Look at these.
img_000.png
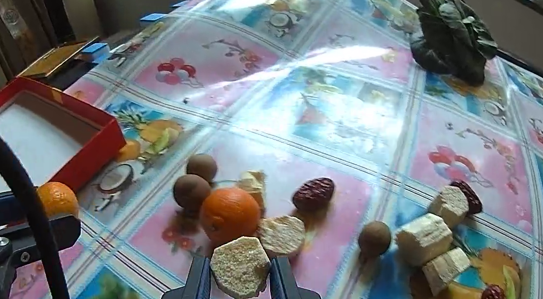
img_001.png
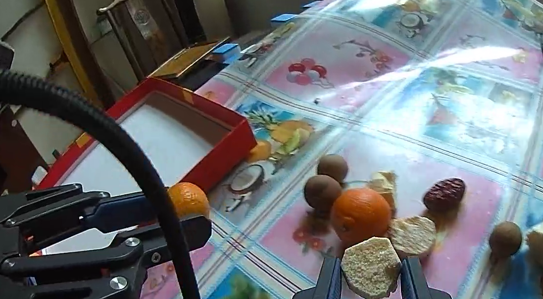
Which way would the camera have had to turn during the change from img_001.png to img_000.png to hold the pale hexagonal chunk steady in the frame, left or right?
left
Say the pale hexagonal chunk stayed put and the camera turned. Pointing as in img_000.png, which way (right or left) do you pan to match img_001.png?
left
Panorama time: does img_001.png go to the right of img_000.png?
no
